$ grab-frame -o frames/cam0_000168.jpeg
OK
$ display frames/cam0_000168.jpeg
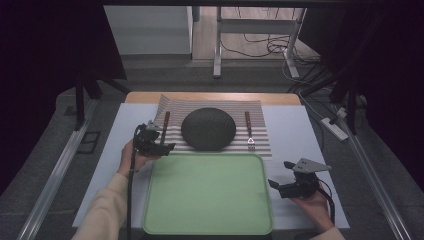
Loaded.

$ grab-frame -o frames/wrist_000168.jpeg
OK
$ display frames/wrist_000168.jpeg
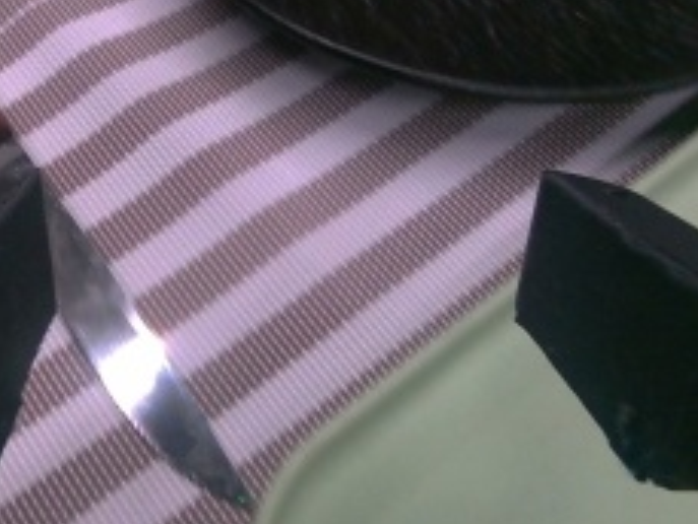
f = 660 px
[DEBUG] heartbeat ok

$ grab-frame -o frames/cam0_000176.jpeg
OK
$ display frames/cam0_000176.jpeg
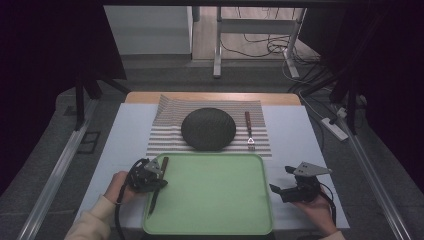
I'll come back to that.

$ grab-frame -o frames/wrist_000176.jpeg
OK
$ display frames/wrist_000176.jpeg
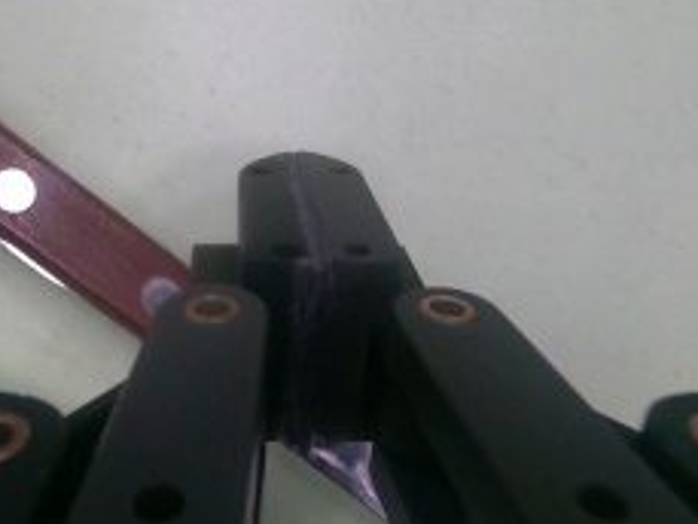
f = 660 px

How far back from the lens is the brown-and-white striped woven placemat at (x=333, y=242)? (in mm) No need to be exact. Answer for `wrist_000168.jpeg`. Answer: ~161 mm.
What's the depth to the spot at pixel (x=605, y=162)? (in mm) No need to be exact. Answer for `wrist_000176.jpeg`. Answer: ~124 mm.
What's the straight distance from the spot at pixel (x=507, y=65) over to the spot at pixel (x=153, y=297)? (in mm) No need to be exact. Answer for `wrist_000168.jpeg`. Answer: ~99 mm.
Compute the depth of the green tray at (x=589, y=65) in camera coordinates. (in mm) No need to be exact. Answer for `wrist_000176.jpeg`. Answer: ~126 mm.
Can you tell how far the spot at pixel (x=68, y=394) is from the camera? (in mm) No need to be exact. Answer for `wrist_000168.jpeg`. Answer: ~138 mm.
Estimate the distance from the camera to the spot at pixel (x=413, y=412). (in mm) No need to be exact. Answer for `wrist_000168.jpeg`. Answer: ~144 mm.
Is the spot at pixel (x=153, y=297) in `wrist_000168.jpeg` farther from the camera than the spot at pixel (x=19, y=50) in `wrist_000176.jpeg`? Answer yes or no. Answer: Yes.
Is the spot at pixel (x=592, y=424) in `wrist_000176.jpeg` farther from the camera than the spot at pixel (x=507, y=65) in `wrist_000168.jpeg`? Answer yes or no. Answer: No.
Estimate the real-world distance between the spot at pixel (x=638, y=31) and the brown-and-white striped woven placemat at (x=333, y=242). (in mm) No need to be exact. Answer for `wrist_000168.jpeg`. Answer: ~92 mm.
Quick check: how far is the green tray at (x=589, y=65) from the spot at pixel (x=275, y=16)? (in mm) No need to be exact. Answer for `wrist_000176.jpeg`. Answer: ~57 mm.
